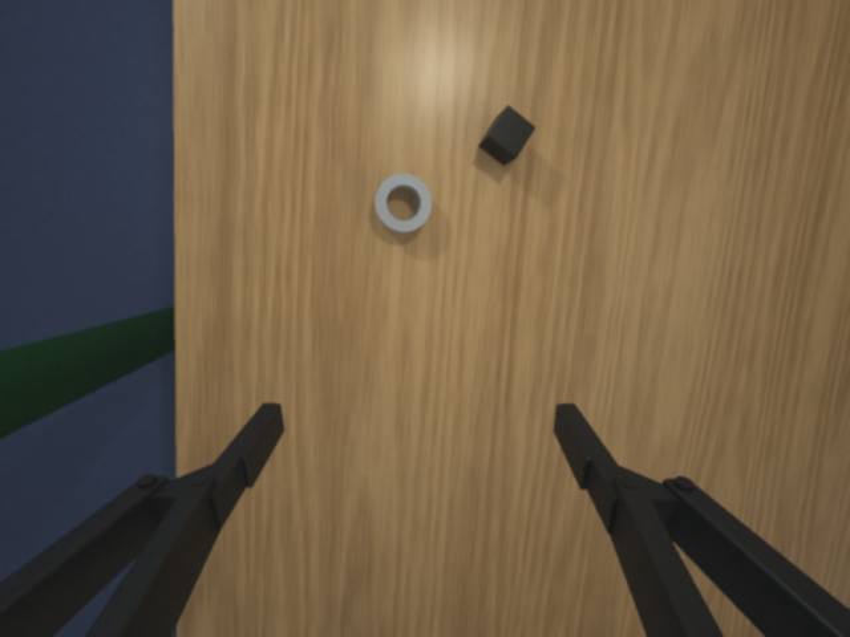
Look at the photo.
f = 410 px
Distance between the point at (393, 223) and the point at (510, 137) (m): 0.13
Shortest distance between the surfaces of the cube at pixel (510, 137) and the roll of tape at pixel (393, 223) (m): 0.07
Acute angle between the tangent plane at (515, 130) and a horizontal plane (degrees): 0
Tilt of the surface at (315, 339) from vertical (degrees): 90
